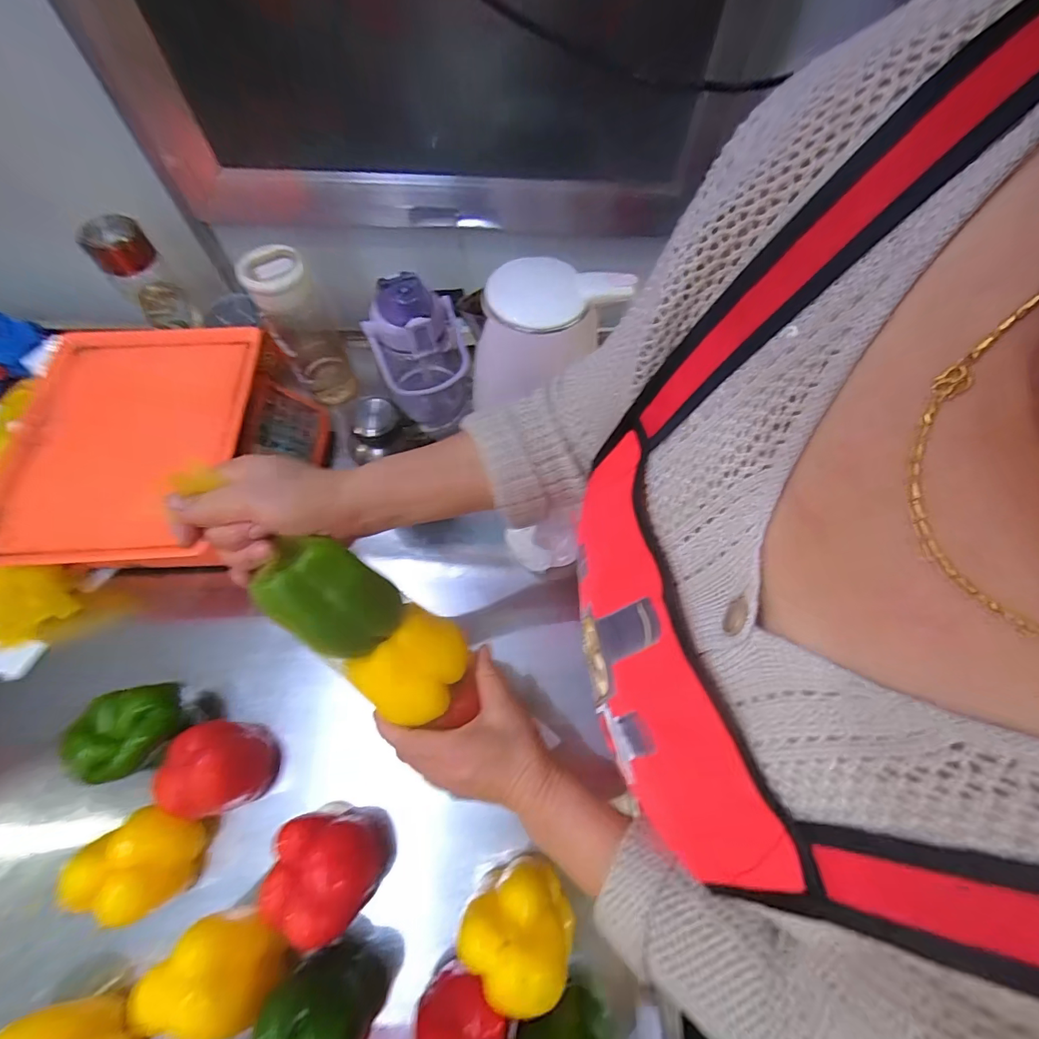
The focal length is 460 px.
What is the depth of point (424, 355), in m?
0.543
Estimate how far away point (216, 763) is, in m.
0.388
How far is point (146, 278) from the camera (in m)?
0.538
